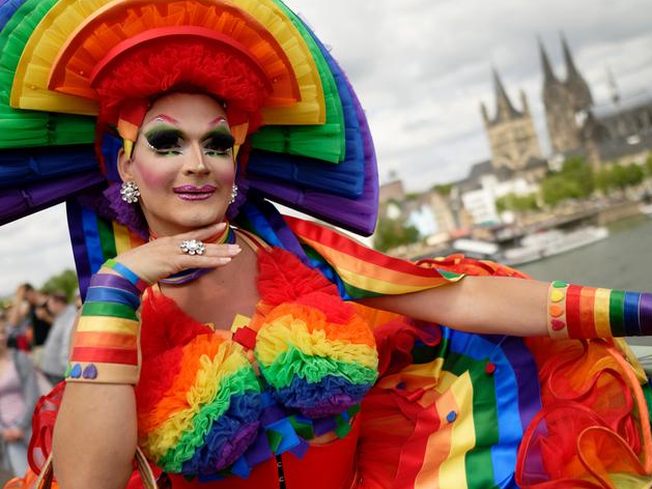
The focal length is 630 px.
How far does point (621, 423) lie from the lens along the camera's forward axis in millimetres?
1401

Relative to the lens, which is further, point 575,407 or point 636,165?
point 636,165

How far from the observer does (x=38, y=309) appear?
705 centimetres

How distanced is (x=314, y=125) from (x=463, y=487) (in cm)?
109

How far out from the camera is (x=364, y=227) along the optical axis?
2.03 metres

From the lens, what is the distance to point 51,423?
68.6 inches

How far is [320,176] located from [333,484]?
2.95ft

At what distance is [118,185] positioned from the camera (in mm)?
1735

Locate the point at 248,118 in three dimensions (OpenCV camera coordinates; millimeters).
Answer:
(-218, -353, 1758)

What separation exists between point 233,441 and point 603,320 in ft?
2.96

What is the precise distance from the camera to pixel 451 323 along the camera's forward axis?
1.66 metres

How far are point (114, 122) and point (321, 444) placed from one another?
3.35ft

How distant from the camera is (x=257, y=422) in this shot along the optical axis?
1490 millimetres

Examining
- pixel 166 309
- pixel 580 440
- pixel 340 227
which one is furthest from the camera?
pixel 340 227

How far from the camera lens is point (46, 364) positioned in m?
5.23

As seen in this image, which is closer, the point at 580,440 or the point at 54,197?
the point at 580,440

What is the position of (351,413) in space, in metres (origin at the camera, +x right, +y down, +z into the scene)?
(0.07, 0.45, 1.67)

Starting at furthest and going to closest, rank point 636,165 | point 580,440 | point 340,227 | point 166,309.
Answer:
point 636,165
point 340,227
point 166,309
point 580,440

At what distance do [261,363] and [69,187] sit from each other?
0.78 meters

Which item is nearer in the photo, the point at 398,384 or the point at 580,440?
the point at 580,440

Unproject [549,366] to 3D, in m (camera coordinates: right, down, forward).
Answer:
(0.58, 0.31, 1.63)

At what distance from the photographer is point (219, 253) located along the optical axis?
147cm

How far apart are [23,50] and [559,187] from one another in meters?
83.1
